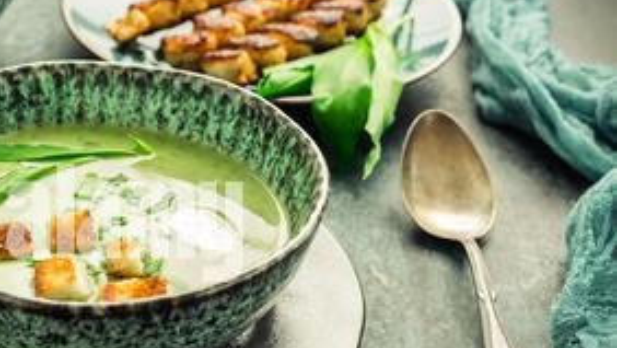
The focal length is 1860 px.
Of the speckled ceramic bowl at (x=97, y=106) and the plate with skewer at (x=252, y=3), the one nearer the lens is the speckled ceramic bowl.
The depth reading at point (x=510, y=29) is 31.8in.
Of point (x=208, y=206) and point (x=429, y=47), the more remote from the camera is point (x=429, y=47).
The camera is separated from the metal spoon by 27.5in.
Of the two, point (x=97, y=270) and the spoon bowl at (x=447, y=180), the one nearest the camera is point (x=97, y=270).
